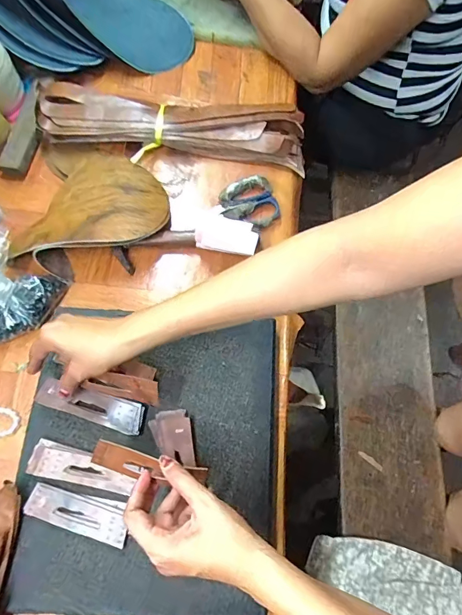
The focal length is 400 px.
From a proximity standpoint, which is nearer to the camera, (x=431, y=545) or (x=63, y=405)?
(x=63, y=405)

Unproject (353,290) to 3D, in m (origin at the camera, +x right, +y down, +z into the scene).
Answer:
(0.104, -0.015, 0.342)

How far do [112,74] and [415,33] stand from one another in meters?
0.50

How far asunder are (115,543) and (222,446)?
0.15 m

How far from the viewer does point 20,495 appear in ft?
1.49

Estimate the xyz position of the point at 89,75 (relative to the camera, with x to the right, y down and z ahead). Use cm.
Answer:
(-24.0, -39.4, 68.4)

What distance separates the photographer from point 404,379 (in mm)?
817

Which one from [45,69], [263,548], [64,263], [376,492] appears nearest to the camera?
[263,548]

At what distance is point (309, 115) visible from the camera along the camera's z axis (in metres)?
0.89

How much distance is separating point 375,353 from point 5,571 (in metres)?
0.69

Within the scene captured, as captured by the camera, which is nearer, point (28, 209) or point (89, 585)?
point (89, 585)

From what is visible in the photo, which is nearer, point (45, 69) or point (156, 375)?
point (156, 375)

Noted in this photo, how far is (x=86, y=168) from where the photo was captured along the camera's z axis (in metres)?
0.62

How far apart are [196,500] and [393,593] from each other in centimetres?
54.8

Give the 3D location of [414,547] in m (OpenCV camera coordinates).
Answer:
(0.326, 0.426, 0.721)

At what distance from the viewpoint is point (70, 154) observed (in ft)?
2.10

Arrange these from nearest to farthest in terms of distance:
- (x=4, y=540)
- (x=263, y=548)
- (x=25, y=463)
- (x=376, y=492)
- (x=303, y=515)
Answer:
1. (x=263, y=548)
2. (x=4, y=540)
3. (x=25, y=463)
4. (x=376, y=492)
5. (x=303, y=515)

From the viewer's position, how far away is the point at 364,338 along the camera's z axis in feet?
2.74

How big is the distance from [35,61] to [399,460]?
94.1cm

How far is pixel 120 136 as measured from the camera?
623 mm

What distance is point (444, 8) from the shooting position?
588mm

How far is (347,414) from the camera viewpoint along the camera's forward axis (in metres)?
0.79

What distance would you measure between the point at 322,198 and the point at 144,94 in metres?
0.84
